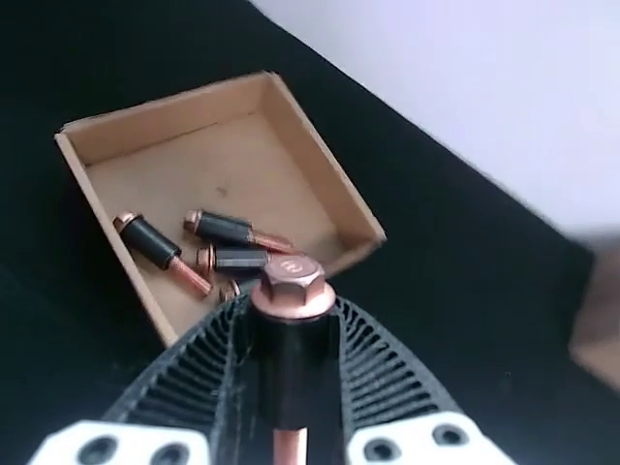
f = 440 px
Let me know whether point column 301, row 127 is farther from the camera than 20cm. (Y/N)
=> Y.
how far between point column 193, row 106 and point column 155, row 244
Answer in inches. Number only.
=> 4.2
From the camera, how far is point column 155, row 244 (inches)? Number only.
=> 10.9
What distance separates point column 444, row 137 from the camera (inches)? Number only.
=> 16.2
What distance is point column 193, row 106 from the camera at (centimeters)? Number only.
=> 31.8
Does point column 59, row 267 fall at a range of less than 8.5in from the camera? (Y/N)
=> N.
